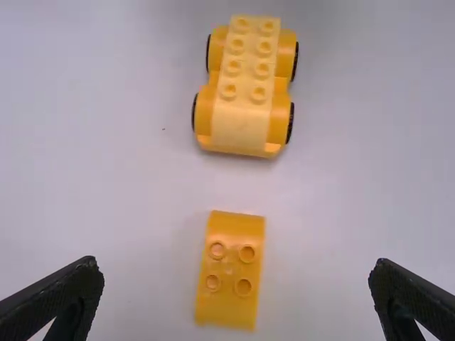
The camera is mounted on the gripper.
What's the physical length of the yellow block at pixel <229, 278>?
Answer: around 5.8cm
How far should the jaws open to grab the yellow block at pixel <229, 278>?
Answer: around 3.0cm
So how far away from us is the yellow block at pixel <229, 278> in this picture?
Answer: around 14.1cm
